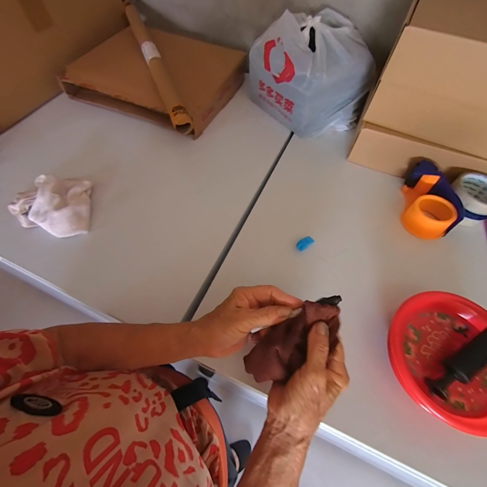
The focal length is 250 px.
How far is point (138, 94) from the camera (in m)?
0.615
